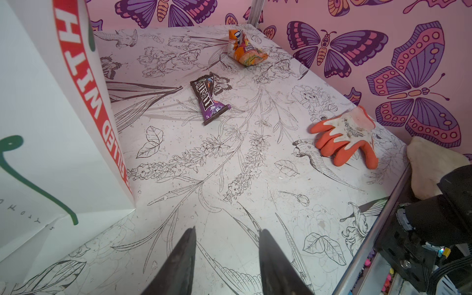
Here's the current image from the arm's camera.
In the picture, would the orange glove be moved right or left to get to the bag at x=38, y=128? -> left
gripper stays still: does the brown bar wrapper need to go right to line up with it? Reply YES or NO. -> YES
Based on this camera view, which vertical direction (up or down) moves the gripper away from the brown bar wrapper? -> down
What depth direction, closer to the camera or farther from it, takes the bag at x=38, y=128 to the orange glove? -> farther
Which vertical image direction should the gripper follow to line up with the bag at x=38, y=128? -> up
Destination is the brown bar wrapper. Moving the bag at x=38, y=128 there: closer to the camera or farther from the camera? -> farther
